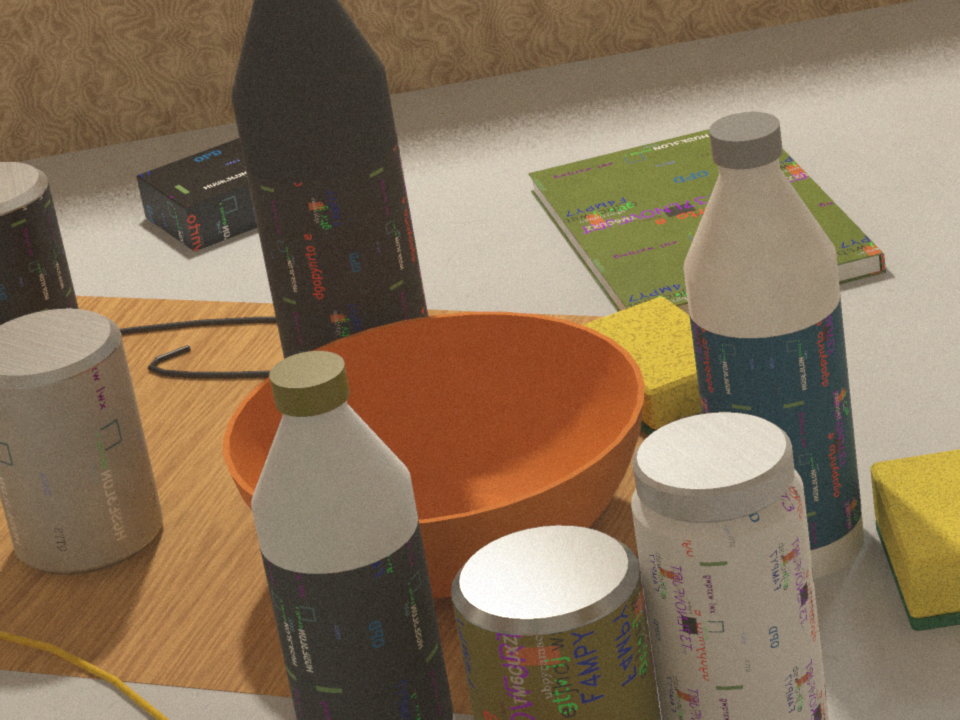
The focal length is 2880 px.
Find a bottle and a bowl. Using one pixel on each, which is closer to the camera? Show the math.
Bottle: at (776, 326), depth: about 122.8 cm
Bowl: at (479, 424), depth: about 140.8 cm
Comparison: 122.8 < 140.8
Closer to the camera: bottle
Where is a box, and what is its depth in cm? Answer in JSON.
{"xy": [200, 196], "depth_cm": 168.9}
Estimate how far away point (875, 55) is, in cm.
180.1
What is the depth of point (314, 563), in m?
1.139
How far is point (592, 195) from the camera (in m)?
1.650
